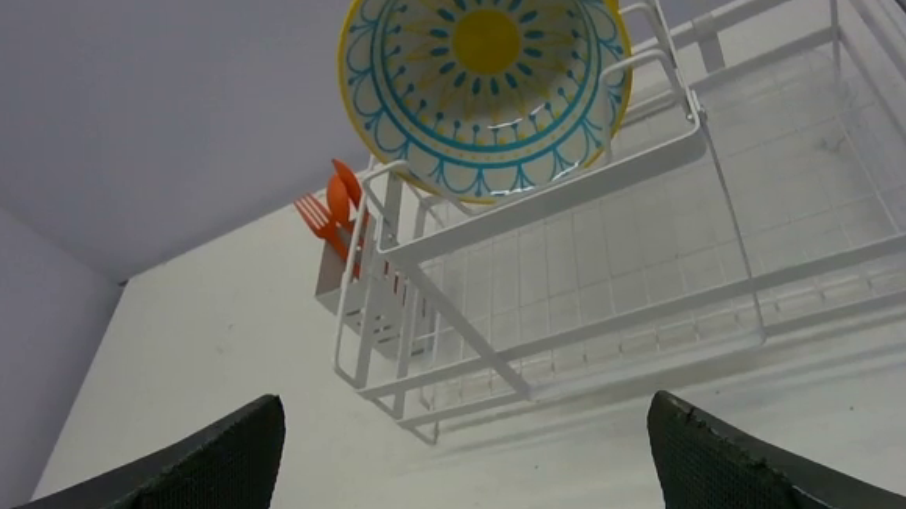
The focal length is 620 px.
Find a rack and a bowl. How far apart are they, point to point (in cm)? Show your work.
Rack: pixel (769, 195), depth: about 48.8 cm
Bowl: pixel (478, 46), depth: about 28.8 cm
Gap across the image: about 23.6 cm
Depth gap = 48.8 - 28.8 = 20.0 cm
Distance = sqrt(gap across the image^2 + depth gap^2) = sqrt(23.6^2 + 20.0^2) = 30.9 cm
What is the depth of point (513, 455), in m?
0.482
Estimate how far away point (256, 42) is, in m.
0.722
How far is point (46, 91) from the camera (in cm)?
77.3
